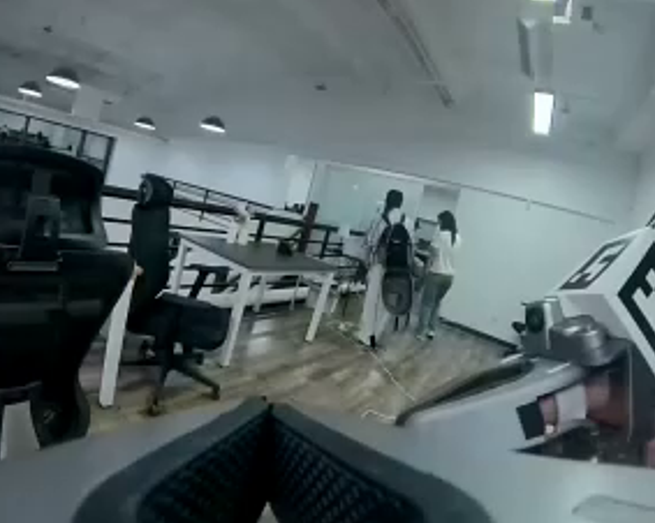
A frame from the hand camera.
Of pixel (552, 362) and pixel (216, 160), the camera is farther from pixel (216, 160).
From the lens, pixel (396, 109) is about 599cm away.
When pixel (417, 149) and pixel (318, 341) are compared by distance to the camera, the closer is pixel (318, 341).
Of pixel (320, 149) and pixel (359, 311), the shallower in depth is pixel (359, 311).
